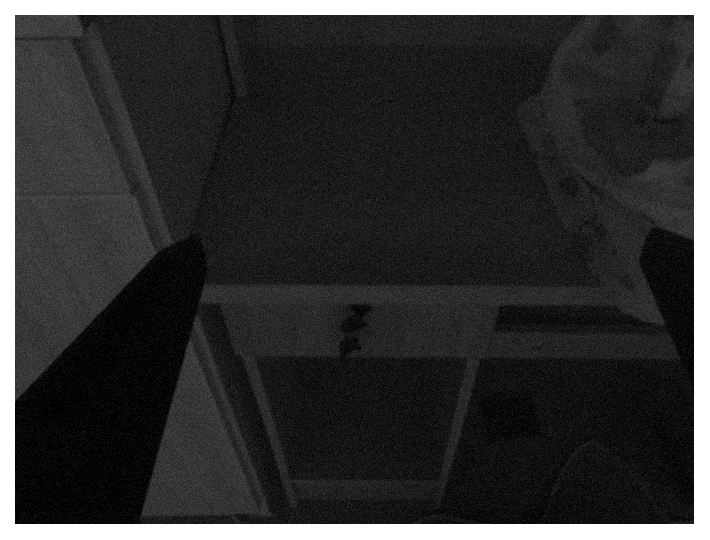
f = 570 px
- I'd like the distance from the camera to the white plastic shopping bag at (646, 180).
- roughly 17.9 in
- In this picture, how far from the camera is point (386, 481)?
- roughly 37.6 in
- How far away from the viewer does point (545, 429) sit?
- roughly 43.3 in
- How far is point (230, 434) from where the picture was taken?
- roughly 29.6 in
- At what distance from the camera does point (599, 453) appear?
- roughly 42.1 in
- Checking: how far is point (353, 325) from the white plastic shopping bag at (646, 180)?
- roughly 11.3 in
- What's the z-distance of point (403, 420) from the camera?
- roughly 39.9 in
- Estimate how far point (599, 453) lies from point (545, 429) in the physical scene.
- roughly 4.2 in
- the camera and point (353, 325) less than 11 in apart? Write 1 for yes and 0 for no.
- 0
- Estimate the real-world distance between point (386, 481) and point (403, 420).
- roughly 4.3 in
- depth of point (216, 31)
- roughly 25.7 in
